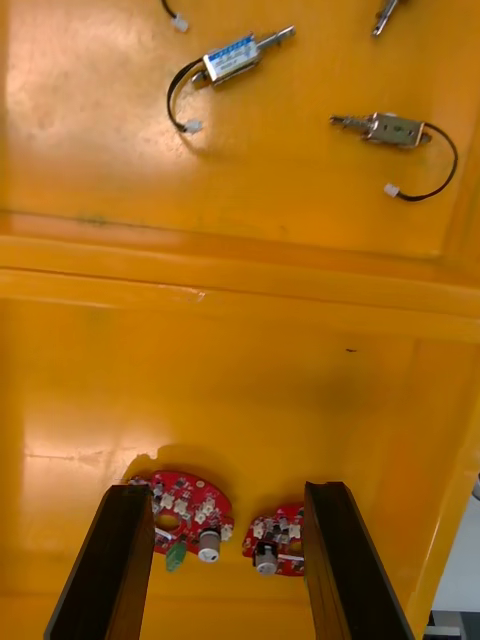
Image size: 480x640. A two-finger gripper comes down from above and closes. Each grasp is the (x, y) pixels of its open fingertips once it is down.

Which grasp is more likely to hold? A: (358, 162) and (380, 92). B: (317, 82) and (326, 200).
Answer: A

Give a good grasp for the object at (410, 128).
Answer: [[363, 162], [377, 96]]

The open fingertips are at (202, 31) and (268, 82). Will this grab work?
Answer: Yes

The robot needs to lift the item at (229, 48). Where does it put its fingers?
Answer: [[237, 22], [262, 87]]

